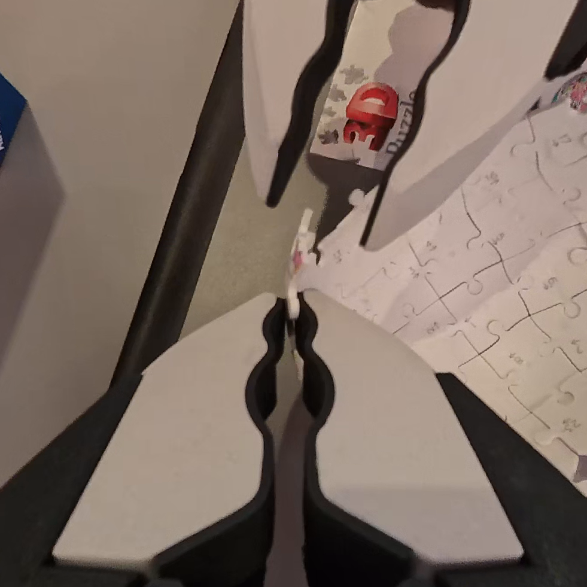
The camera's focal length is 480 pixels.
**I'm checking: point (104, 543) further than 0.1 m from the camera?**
Nope.

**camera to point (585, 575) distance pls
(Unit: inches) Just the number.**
2.3

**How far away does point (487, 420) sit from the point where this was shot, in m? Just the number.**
0.082

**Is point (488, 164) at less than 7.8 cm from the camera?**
Nope.

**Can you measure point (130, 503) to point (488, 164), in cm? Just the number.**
15.1

